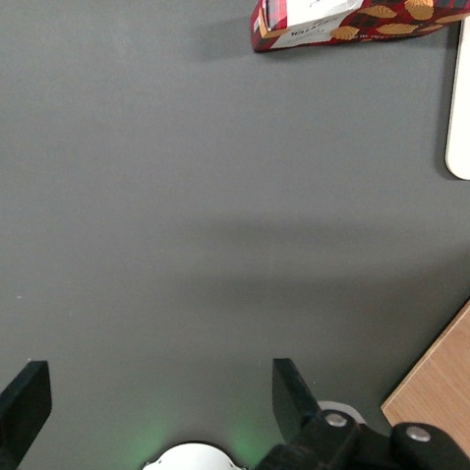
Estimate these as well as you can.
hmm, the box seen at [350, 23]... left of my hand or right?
right

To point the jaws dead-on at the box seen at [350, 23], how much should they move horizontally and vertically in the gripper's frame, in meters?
right 0.194, up 0.247

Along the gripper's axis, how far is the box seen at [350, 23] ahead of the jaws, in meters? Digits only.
0.298

